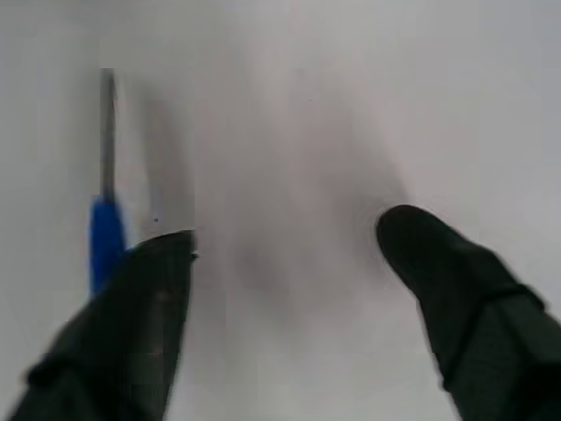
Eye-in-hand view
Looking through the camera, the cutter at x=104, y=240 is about 10.2 cm away.
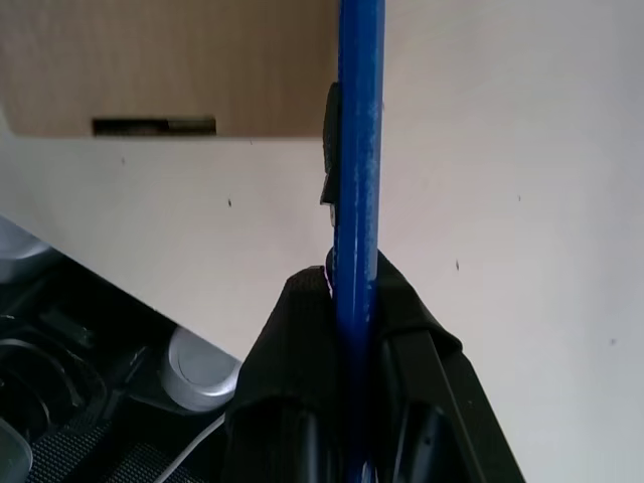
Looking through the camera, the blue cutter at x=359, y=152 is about 6.6 cm away.
